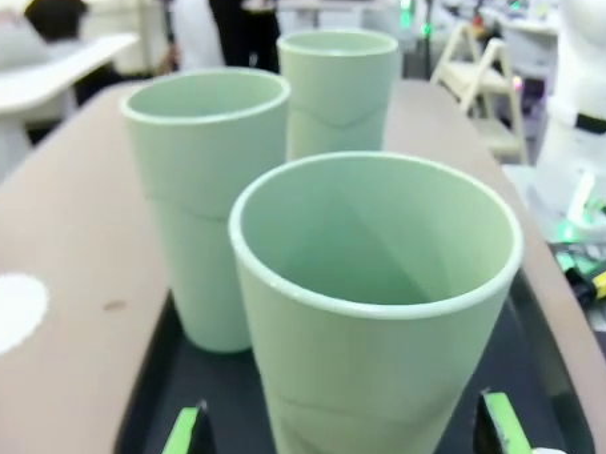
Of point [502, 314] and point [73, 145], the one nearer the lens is point [502, 314].
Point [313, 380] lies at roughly 12.9 cm from the camera.
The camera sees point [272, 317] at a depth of 12.6 cm.
